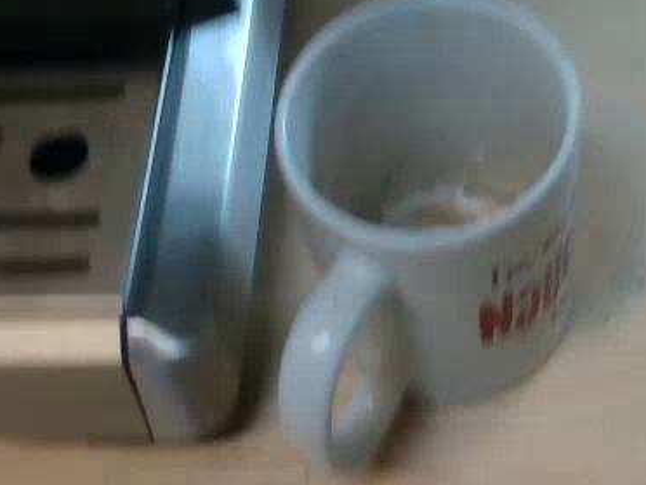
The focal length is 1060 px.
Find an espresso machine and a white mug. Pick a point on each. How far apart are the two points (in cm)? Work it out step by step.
Espresso machine: pixel (79, 80), depth: about 35.2 cm
White mug: pixel (433, 89), depth: about 32.3 cm
Difference across the image: about 11.7 cm
Depth difference = 35.2 - 32.3 = 2.9 cm
Straight-line distance = sqrt(difference across the image^2 + depth difference^2) = sqrt(11.7^2 + 2.9^2) = 12.1 cm
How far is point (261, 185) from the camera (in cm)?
35.8
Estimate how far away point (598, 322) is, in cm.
36.0
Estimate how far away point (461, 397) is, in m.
0.346
